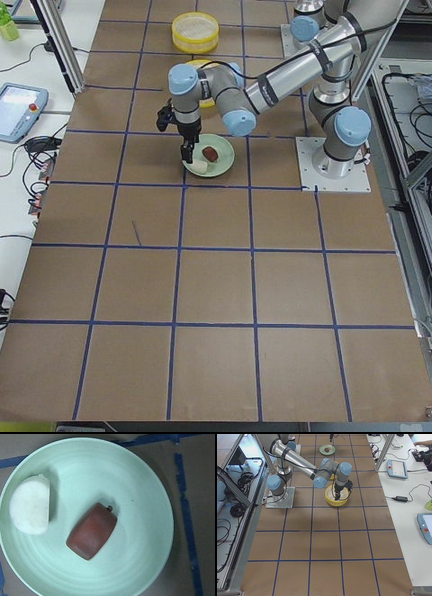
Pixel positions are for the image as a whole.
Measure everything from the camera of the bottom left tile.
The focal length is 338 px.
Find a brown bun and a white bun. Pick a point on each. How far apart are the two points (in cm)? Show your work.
Brown bun: at (92, 532), depth ≈ 35.4 cm
White bun: at (32, 505), depth ≈ 36.2 cm
Difference across the image ≈ 7.0 cm
Depth difference = 36.2 - 35.4 = 0.8 cm
Straight-line distance = √(difference across the image² + depth difference²) = √(7.0² + 0.8²) = 7.0 cm
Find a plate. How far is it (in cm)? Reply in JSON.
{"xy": [133, 488], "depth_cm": 36.8}
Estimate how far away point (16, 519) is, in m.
0.365
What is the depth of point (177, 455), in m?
0.366
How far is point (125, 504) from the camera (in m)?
0.373
